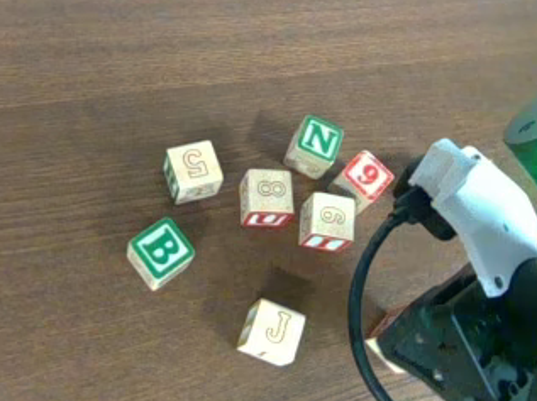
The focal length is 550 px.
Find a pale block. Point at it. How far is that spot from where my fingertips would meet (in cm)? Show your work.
Where the fingertips would meet: at (256, 396), depth ≈ 9.5 cm
Pale block: at (273, 327), depth ≈ 33.4 cm
Ahead = object depth − fingertip depth = 33.4 − 9.5 = 23.9 cm
Right of the fingertips ≈ 0.8 cm
Down from the fingertips ≈ 4.2 cm
Total distance = √(ahead² + right² + down²) = √(23.9² + 0.8² + 4.2²) = 24.3 cm
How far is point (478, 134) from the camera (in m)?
0.47
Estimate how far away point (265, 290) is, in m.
0.37
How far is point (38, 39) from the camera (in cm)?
39.9
